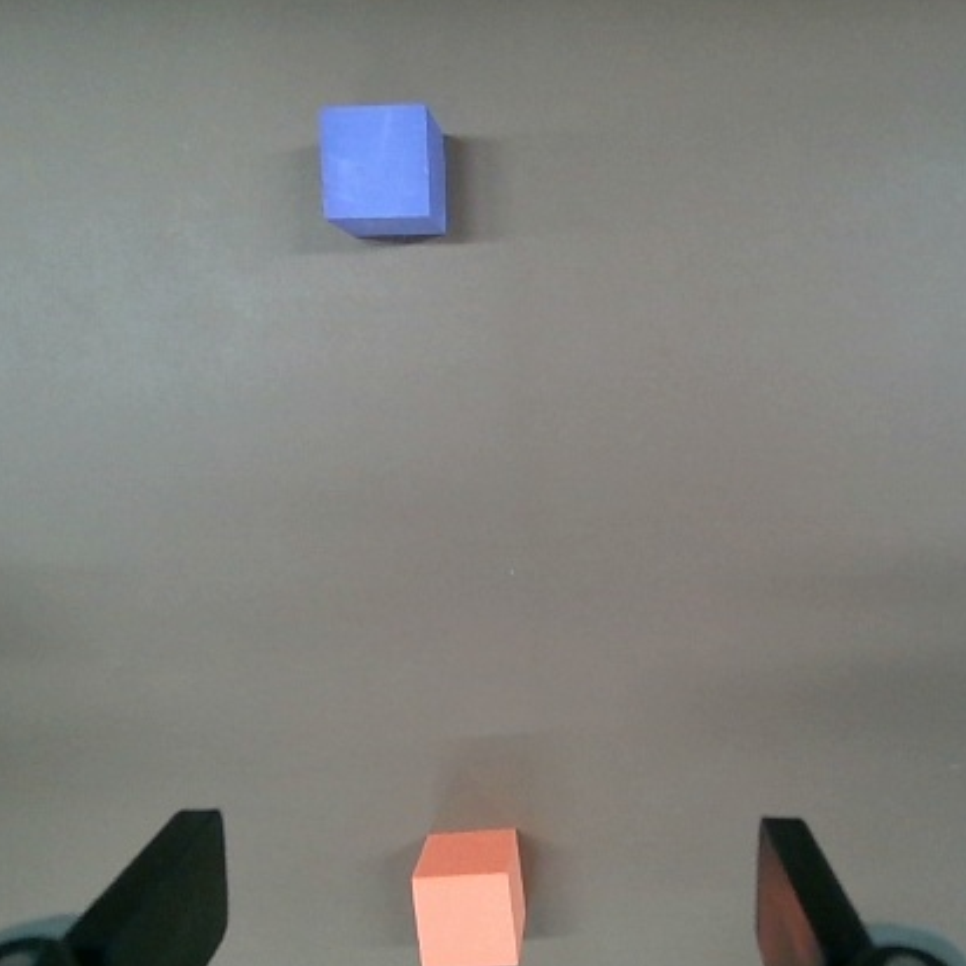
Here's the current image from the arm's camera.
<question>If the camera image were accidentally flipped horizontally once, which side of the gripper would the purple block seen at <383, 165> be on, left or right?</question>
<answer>right</answer>
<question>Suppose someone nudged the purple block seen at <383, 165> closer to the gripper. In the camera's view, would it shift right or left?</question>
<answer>right</answer>
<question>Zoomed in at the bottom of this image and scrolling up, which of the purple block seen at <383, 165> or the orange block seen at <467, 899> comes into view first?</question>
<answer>the orange block</answer>
